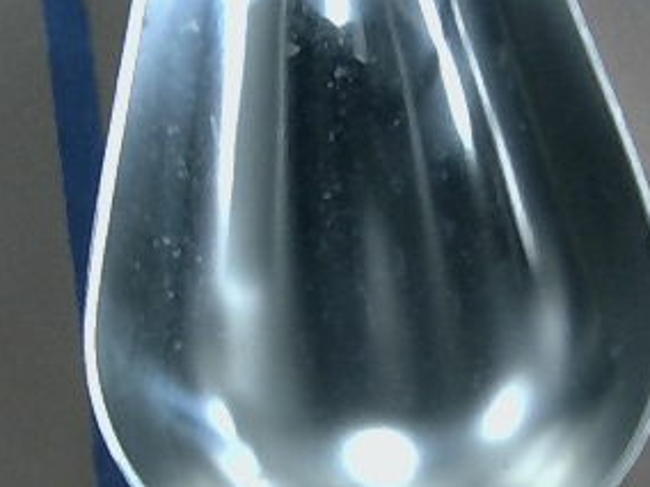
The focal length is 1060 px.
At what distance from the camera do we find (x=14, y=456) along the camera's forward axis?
8.23 inches

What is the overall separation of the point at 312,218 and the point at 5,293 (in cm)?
7.2

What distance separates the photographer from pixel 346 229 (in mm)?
179

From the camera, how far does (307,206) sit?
0.180 m

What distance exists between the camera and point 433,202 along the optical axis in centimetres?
17.9

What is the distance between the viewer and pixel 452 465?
167mm

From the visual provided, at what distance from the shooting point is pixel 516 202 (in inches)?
7.02

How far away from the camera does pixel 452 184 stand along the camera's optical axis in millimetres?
180

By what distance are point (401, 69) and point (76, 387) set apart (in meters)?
0.089

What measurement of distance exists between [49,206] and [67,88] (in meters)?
0.025

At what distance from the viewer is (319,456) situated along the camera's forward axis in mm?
169

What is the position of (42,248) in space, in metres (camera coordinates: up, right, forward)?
(-0.001, -0.056, 0.215)

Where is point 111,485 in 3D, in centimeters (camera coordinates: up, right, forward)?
(-4.8, -4.2, 20.7)

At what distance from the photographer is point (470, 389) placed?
17.0 cm

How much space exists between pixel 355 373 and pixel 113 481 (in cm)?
6.3

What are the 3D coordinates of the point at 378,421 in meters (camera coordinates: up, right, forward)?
(-0.029, 0.009, 0.170)
